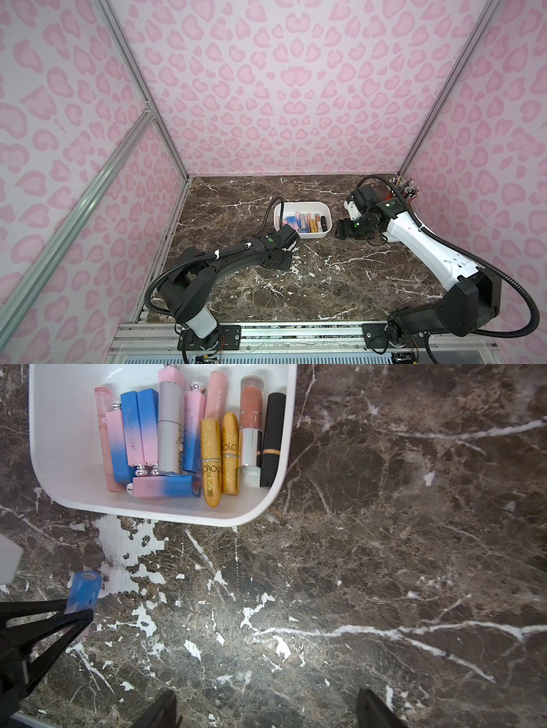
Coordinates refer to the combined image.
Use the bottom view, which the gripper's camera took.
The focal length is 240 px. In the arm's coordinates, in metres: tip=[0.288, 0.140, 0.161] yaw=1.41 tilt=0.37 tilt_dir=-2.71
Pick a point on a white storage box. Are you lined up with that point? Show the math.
White storage box: pixel (56, 456)
Where the gripper would land: (298, 573)
Gap right in the image ~ -0.244 m
Gap up in the image ~ 0.111 m
Image right, in the arm's axes = (cos(yaw), sin(yaw)) = (cos(1.41), sin(1.41)) = (0.160, 0.987)
Image up, in the arm's axes = (-sin(yaw), cos(yaw)) = (-0.987, 0.160)
Move = gap right * image right + gap up * image up = -0.244 * (0.160, 0.987) + 0.111 * (-0.987, 0.160) = (-0.149, -0.223) m
Target = tip + move = (0.288, 0.140) + (-0.149, -0.223) = (0.139, -0.083) m
Length of the move = sqrt((-0.149)**2 + (-0.223)**2) = 0.268 m
Lined up (within 0.02 m)? 0.268 >= 0.02, so no
